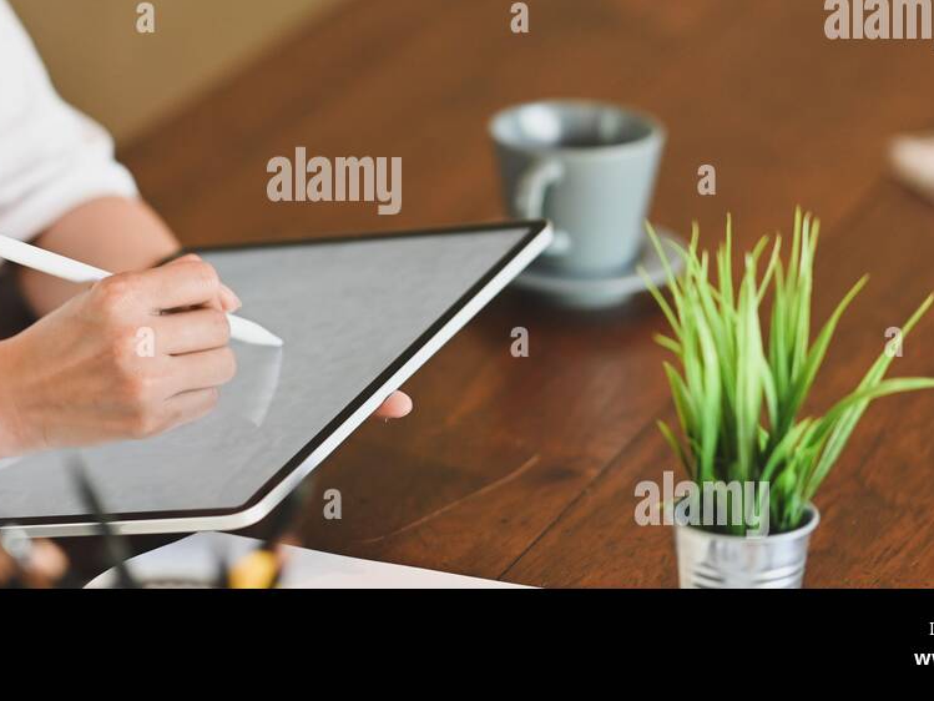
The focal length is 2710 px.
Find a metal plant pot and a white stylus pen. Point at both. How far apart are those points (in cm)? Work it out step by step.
Metal plant pot: at (743, 556), depth ≈ 112.1 cm
White stylus pen: at (91, 275), depth ≈ 122.2 cm
Gap across the image ≈ 30.2 cm
Depth gap = 122.2 − 112.1 = 10.1 cm
Distance = √(gap across the image² + depth gap²) = √(30.2² + 10.1²) = 31.8 cm
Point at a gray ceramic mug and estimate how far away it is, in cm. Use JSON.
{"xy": [581, 177], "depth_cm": 141.2}
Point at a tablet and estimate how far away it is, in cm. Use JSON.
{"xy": [258, 410], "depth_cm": 122.0}
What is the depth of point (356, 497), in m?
1.26
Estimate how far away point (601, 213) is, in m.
1.42
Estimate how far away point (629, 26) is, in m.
1.82
